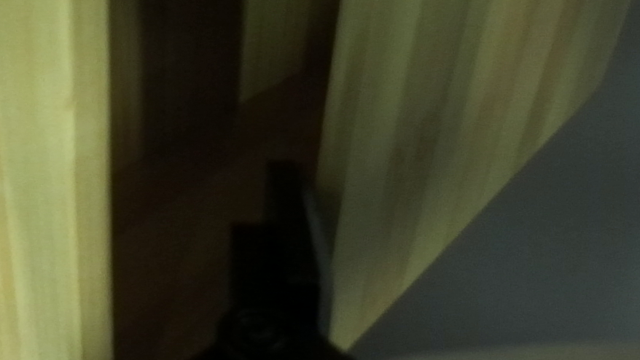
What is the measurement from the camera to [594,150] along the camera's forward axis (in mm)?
410

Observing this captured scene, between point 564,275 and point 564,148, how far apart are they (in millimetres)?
73

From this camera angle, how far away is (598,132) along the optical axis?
405 millimetres

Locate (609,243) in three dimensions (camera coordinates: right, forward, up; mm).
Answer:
(146, 426, -32)

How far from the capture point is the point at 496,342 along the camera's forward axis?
48.6 cm

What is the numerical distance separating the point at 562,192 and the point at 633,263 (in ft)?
0.161

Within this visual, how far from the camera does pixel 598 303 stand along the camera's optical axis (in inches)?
17.43

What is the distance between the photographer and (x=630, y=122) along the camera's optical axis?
1.301 feet

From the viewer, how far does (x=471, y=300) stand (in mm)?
479

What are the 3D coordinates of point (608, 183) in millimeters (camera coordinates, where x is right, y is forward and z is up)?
(141, 413, -1)

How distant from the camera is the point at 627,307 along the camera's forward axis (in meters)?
0.437

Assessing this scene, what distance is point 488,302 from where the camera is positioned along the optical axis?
0.474 m

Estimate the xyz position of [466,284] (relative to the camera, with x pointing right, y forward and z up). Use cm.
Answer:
(8.4, 47.6, -6.1)

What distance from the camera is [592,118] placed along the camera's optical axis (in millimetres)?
404
